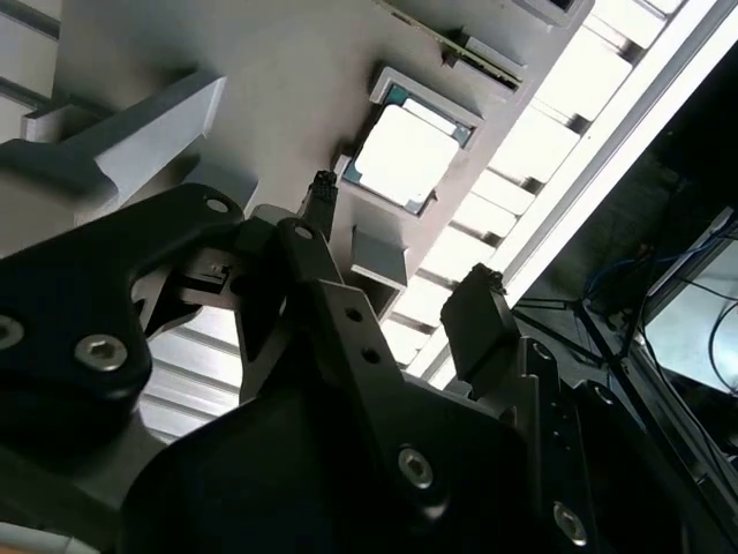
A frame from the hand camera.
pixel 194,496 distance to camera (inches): 2.1
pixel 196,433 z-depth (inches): 2.5
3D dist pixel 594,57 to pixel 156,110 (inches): 8.1
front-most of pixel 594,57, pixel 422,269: pixel 594,57
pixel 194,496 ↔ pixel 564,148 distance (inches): 10.1
